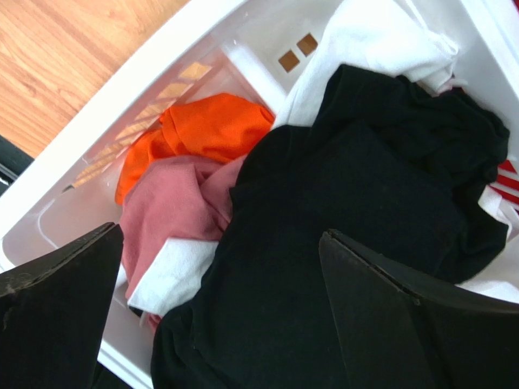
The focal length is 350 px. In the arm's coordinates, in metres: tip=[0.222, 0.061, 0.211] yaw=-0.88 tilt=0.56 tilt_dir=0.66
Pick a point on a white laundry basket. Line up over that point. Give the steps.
White laundry basket: pixel (124, 105)
Going straight down, the gripper lands at: (220, 177)
Gap right in the image ≈ -0.051 m
Gap up in the image ≈ 0.050 m
Image right, in the arm's axes = (cos(yaw), sin(yaw)) = (cos(-0.88), sin(-0.88)) = (0.637, -0.771)
Image up, in the arm's axes = (-sin(yaw), cos(yaw)) = (0.771, 0.637)
Move = gap right × image right + gap up × image up = -0.051 × (0.637, -0.771) + 0.050 × (0.771, 0.637) = (0.006, 0.071) m
New position = tip + move = (0.222, 0.061) + (0.006, 0.071) = (0.228, 0.132) m
Distance to move = √(0.006² + 0.071²) = 0.071 m
Already lined up (within 0.02 m)? 0.071 ≥ 0.02, so no
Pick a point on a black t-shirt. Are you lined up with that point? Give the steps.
Black t-shirt: pixel (352, 211)
Going straight down, the gripper lands at: (220, 177)
Gap right in the image ≈ 0.073 m
Gap up in the image ≈ -0.009 m
Image right, in the arm's axes = (cos(yaw), sin(yaw)) = (cos(-0.88), sin(-0.88)) = (0.637, -0.771)
Image up, in the arm's axes = (-sin(yaw), cos(yaw)) = (0.771, 0.637)
Move = gap right × image right + gap up × image up = 0.073 × (0.637, -0.771) + (-0.009) × (0.771, 0.637) = (0.040, -0.062) m
New position = tip + move = (0.222, 0.061) + (0.040, -0.062) = (0.262, -0.001) m
Distance to move = √(0.040² + (-0.062)²) = 0.074 m
Lined up (within 0.02 m)? 0.074 ≥ 0.02, so no
